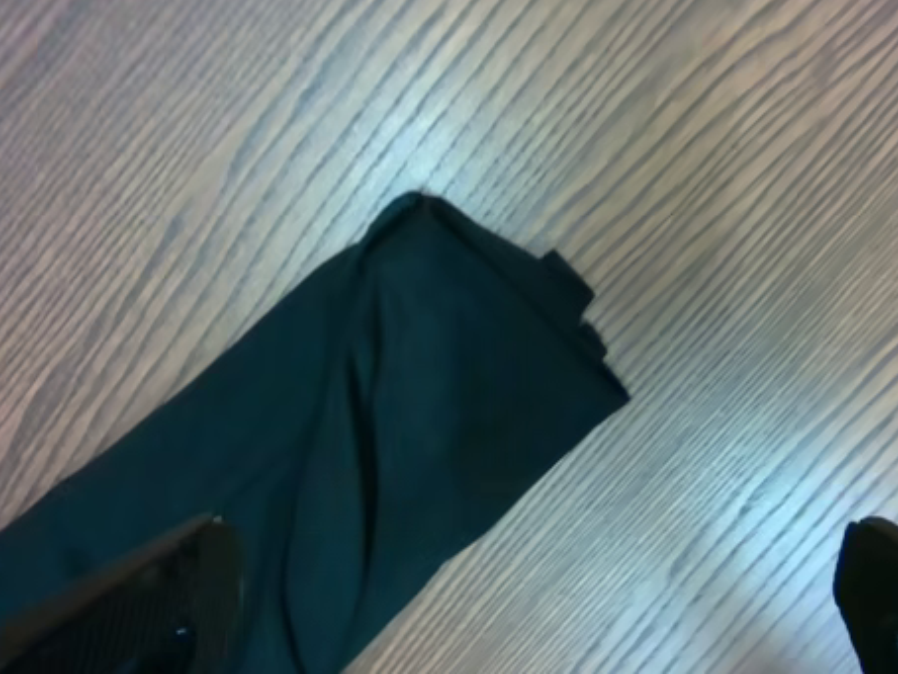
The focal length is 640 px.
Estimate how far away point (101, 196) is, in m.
0.285
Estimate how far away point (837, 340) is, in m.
0.301
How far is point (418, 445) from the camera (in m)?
0.296
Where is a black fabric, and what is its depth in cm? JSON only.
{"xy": [406, 394], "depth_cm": 29.0}
